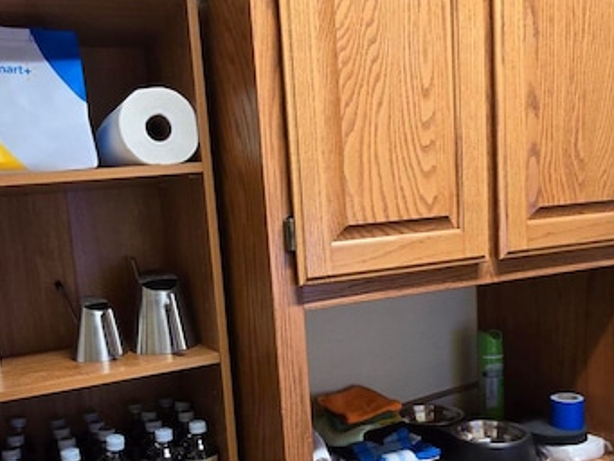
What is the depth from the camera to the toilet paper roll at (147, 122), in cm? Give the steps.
Edge pixels: (95, 136), (199, 136)
True size across the view ≈ 17.0 cm
Size in pixels = 199 − 95 = 104 px
Focal length ≈ 610 px
Depth = focal length × true size ÷ size in pixels = 610 × 17.0 ÷ 104 = 99.7 cm
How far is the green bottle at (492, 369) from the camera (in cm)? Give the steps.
Edge pixels: (491, 331), (492, 419)
True size across the view ≈ 21.6 cm
Size in pixels = √((492 − 491)² + (419 − 331)²) = 88 px
Depth = focal length × true size ÷ size in pixels = 610 × 21.6 ÷ 88 = 149.7 cm
